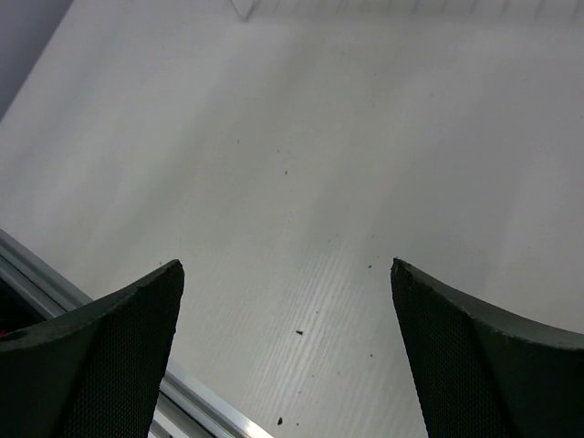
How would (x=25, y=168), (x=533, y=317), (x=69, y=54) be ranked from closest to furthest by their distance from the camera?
(x=533, y=317)
(x=25, y=168)
(x=69, y=54)

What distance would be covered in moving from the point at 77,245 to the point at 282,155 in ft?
0.909

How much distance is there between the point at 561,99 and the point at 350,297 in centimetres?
22.1

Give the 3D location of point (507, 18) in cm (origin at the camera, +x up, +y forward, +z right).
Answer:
(17.3, 30.4, 18.7)

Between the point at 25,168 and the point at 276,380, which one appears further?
the point at 25,168

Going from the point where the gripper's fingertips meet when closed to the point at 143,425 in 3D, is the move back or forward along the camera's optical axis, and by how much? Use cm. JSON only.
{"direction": "back", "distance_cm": 4.0}

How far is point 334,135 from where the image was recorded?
33.5 cm

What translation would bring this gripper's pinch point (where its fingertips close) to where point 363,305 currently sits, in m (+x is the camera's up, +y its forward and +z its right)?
(-0.046, 0.130, 0.059)

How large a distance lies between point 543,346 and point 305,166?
28.5 centimetres

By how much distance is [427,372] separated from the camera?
0.363 feet

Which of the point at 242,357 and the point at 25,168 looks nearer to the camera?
the point at 242,357

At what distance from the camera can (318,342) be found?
0.932 feet

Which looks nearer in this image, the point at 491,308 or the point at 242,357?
the point at 491,308

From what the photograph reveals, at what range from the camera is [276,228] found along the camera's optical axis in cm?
32.9

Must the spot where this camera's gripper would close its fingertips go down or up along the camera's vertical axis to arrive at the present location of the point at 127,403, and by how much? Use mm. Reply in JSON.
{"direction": "down", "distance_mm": 30}

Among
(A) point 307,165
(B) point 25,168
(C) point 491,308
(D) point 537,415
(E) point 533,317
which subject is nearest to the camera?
(D) point 537,415

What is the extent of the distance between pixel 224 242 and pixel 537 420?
303 millimetres

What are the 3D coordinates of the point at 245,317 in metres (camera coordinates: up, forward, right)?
(-0.086, 0.315, -0.040)

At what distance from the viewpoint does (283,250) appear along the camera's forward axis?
0.320 meters

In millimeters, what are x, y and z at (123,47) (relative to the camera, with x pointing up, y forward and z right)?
(250, 513, -242)

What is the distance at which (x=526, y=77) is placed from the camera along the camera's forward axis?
11.14 inches

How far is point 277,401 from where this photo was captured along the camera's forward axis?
282 millimetres

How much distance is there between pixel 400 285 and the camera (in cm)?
13.8

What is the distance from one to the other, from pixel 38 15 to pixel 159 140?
43.4 cm

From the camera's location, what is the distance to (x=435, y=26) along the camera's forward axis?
0.328 metres

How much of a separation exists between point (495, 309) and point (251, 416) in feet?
0.825

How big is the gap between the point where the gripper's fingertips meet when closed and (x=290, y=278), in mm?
163
